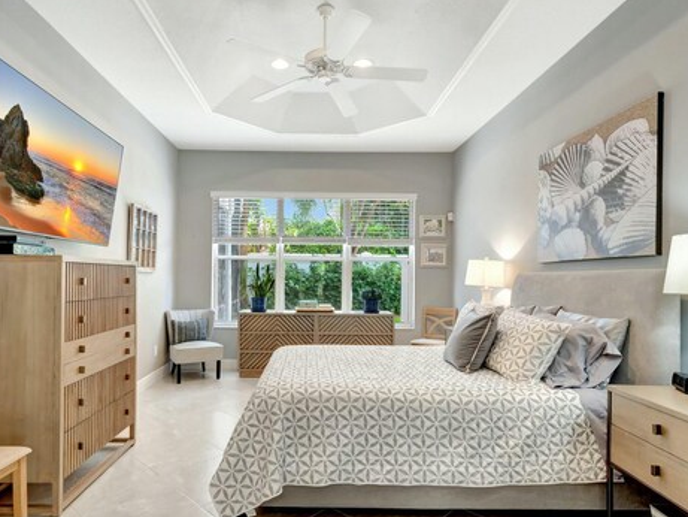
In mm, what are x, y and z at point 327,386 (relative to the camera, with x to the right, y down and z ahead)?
(-85, 634, 2216)

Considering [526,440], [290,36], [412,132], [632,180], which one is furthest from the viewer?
[412,132]

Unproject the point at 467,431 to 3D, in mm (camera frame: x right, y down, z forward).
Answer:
(584, 821, 2151)

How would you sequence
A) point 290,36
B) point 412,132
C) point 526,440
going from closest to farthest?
1. point 526,440
2. point 290,36
3. point 412,132

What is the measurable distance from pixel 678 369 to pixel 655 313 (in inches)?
11.1

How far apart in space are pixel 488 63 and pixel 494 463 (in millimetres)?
2760

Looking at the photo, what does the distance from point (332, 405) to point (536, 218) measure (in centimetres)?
240

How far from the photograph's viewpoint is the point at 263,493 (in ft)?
6.63

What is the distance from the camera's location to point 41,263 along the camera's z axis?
2.18 m

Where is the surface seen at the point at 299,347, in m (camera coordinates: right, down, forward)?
(-0.36, 0.70, 3.49)

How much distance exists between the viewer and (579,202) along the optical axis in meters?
3.04

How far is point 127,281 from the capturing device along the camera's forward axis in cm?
303

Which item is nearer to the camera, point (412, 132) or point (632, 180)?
point (632, 180)

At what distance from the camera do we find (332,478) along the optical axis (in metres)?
2.09

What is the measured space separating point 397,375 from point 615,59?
2.25 m

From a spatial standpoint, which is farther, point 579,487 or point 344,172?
point 344,172

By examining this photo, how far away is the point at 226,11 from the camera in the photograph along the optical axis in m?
2.83

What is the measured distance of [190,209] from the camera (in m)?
5.66

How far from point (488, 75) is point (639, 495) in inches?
116

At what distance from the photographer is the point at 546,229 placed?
343 cm

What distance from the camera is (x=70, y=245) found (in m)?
3.16

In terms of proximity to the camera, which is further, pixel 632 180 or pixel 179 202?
pixel 179 202

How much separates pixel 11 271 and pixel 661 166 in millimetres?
3336
